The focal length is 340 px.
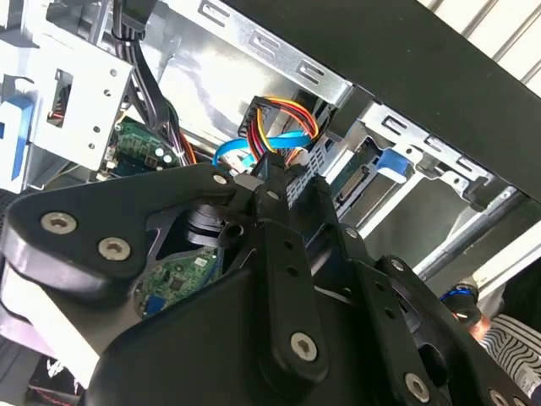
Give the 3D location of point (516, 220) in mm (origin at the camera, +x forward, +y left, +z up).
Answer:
(179, -134, -10)

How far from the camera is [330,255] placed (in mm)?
120

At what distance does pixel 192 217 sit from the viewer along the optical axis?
10.5 centimetres

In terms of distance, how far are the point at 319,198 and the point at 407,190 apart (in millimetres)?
79

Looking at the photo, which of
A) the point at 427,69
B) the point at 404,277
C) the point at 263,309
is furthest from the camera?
the point at 427,69

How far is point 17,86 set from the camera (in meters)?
0.149

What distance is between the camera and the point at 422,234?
0.756 feet

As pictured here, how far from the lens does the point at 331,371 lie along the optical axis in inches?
2.73

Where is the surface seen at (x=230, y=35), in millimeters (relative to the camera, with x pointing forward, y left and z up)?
(131, 15, 65)

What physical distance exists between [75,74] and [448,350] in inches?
6.84

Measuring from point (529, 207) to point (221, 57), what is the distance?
252mm

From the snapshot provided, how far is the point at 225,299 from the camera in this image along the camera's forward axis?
0.074 meters

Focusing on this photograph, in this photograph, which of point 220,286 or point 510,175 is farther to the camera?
point 510,175

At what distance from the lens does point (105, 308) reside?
0.066m

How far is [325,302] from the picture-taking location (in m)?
0.088

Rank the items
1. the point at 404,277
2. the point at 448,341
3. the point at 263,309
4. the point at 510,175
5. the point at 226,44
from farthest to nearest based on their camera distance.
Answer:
1. the point at 226,44
2. the point at 510,175
3. the point at 404,277
4. the point at 448,341
5. the point at 263,309

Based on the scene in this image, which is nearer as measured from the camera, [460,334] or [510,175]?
[460,334]

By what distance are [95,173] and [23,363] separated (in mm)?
199

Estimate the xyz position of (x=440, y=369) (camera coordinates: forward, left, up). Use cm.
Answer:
(9.2, -4.8, -4.6)

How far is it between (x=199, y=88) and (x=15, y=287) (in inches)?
10.78

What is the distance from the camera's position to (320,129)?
239 mm

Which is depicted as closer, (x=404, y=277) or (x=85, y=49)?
(x=404, y=277)
